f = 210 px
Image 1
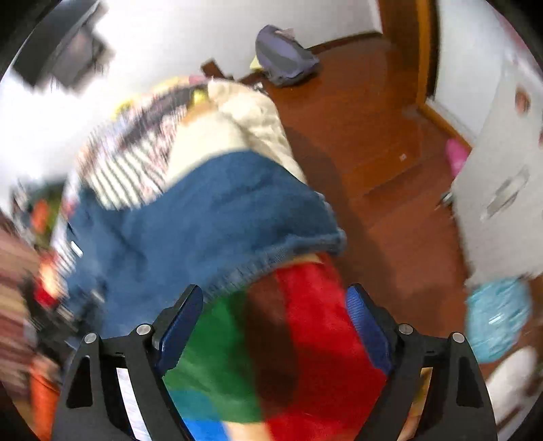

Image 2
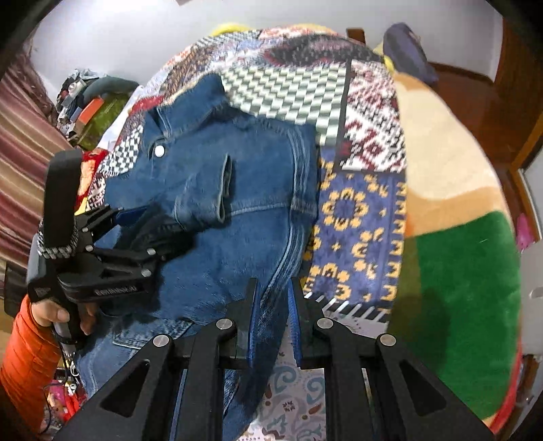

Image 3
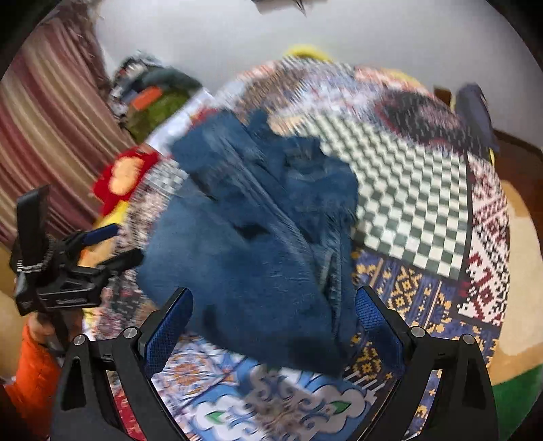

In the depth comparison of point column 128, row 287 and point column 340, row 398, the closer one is point column 340, row 398.
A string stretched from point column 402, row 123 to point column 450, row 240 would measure 22.4 centimeters.
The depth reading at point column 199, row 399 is 14.5 centimeters.
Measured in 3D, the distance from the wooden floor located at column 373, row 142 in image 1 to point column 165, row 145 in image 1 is 79.2 centimeters.
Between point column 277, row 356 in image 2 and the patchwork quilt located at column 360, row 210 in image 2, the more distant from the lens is the patchwork quilt located at column 360, row 210 in image 2.
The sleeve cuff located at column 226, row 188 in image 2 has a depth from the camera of 19.5 centimeters.
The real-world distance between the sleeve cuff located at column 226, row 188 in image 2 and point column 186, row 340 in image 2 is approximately 15.0 centimeters.
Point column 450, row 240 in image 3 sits 17.2 centimeters from the camera.
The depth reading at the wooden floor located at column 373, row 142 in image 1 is 76.1 centimeters.
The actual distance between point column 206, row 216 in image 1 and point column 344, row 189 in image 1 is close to 66.7 centimeters.
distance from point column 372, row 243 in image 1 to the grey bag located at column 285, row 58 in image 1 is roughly 117.5 centimeters
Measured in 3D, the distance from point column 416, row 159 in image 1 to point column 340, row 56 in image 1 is 108.8 centimeters.
